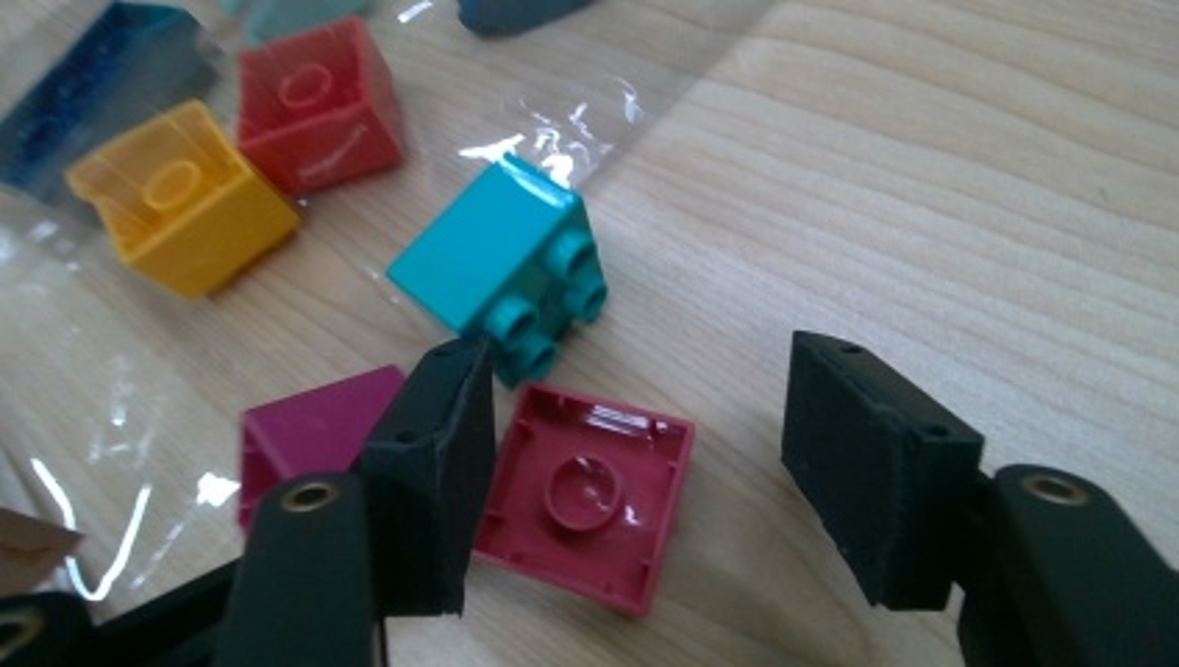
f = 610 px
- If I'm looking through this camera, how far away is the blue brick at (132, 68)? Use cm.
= 16
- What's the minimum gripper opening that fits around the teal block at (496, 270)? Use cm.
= 3
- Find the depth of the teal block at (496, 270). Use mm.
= 99
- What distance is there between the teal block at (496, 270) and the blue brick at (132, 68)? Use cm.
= 14
